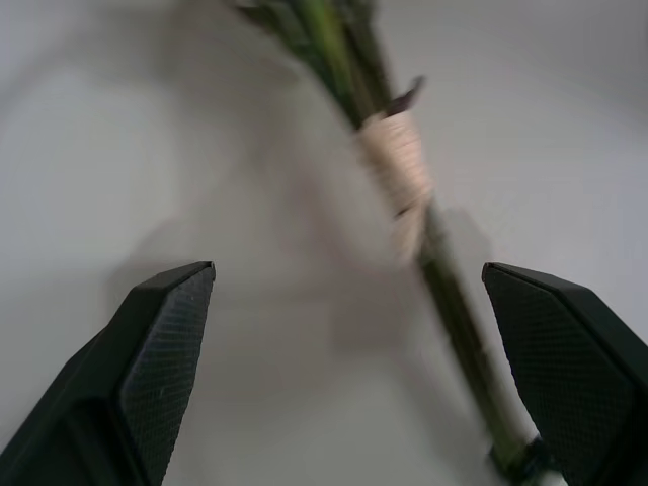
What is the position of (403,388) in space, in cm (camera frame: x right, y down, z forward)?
(2.2, 4.1, 11.3)

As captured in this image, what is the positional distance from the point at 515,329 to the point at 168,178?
10.5 cm

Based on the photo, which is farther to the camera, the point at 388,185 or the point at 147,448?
the point at 388,185

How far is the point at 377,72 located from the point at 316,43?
0.02 meters

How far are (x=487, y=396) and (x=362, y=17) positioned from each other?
97 millimetres

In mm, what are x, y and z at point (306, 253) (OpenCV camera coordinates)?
(-5, 3, 120)

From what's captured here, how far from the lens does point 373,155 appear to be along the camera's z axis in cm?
9.3

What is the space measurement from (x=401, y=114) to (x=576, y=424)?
71mm

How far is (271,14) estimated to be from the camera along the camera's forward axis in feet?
0.31

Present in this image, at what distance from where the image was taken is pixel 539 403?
3.11 inches

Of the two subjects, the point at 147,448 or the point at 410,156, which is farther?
the point at 410,156

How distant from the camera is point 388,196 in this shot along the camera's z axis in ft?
0.32

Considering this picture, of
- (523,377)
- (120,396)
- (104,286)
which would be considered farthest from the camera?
(104,286)

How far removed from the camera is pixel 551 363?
2.95 inches

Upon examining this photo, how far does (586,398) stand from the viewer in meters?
0.07

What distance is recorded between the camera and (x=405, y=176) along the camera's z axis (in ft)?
0.31

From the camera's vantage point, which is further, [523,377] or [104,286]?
[104,286]

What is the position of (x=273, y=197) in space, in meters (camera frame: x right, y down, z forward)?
(-0.015, -0.014, 0.122)

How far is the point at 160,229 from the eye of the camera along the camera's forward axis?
122 mm

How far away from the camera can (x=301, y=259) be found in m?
0.12

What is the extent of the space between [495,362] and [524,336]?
2.4 centimetres

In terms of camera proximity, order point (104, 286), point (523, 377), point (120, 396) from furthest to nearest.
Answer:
point (104, 286) > point (523, 377) > point (120, 396)
